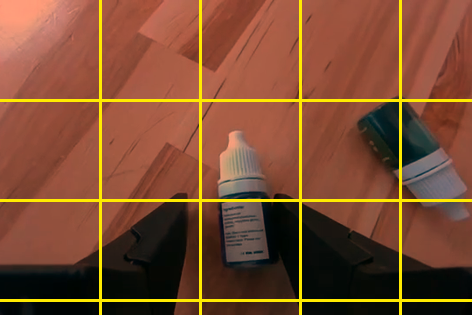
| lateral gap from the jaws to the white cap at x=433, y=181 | right by 7.1 centimetres |
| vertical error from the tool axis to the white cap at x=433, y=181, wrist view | up by 1.4 centimetres |
